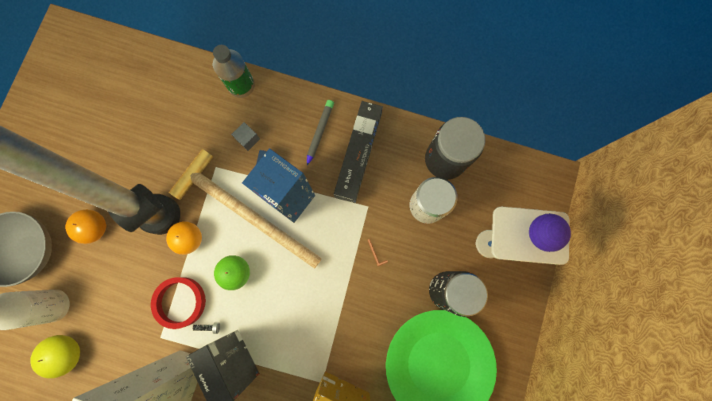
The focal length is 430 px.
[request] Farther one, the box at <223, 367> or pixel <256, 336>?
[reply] pixel <256, 336>
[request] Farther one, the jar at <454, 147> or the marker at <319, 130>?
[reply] the marker
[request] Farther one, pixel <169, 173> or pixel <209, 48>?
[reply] pixel <209, 48>
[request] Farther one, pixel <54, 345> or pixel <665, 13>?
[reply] pixel <665, 13>
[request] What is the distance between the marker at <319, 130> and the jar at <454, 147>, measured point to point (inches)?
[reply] 11.3 in
